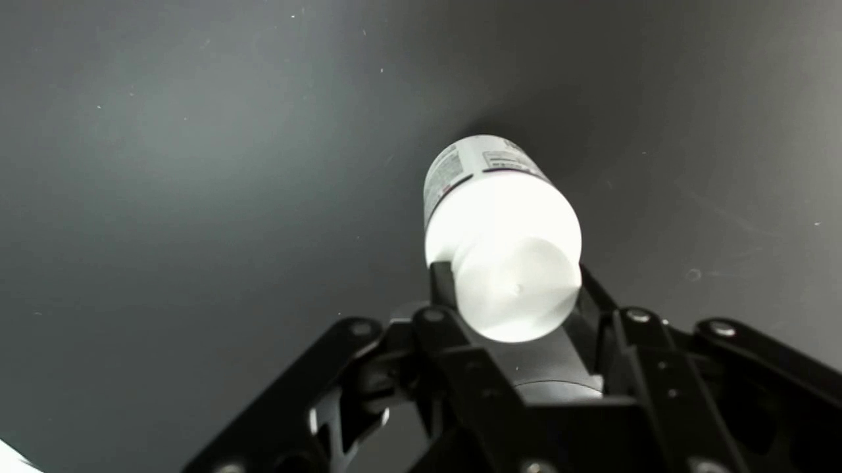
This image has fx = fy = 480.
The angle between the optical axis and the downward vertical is 26°.
